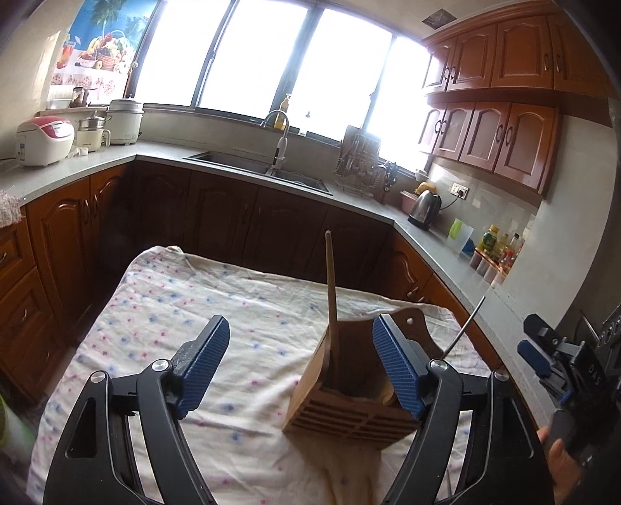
- Looking at this photo, what's the depth of the surface at (x=318, y=395)?
- 0.18 m
- Looking at this photo, what's the depth of the surface at (x=443, y=181)?
- 1.58 m
- Estimate the real-world distance between the surface at (x=283, y=230) and the surface at (x=304, y=139).
- 0.74 m
- Need depth of the surface at (x=394, y=267) from the camera.
- 1.10 m
- Depth reading at the surface at (x=283, y=230)?
- 1.22 m
